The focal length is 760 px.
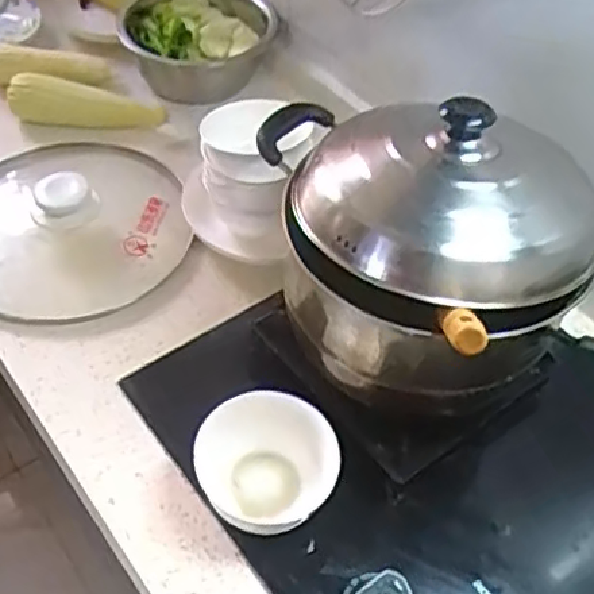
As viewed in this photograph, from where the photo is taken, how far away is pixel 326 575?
27.25 inches

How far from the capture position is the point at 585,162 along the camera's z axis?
0.795 m

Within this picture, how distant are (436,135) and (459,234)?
9.0cm

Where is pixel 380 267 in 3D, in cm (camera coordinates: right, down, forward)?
(6.7, -2.4, 62.9)

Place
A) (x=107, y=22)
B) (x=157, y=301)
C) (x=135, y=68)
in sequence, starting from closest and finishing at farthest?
(x=157, y=301), (x=135, y=68), (x=107, y=22)

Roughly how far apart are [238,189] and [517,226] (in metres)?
0.398

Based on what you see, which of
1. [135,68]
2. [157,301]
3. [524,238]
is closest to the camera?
[524,238]

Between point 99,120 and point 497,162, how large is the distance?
0.710m

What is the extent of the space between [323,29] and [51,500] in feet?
3.548

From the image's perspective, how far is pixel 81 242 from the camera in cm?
91.7

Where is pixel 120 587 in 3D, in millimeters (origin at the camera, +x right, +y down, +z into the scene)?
(-344, 567, 1473)

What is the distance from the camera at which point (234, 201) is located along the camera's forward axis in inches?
36.22

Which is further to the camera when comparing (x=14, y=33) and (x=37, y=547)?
(x=37, y=547)

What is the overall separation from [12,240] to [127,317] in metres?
0.233

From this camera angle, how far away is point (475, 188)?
60.8 cm

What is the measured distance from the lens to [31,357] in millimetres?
833

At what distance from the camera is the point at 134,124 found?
3.747 feet

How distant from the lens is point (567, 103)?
0.801 metres

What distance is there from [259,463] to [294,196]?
0.851ft

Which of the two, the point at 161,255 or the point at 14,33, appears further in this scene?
the point at 14,33

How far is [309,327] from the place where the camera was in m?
0.735

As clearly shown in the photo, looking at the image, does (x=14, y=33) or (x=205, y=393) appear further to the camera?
(x=14, y=33)

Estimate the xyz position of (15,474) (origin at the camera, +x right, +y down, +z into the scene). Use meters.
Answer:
(-0.599, 0.378, 1.588)
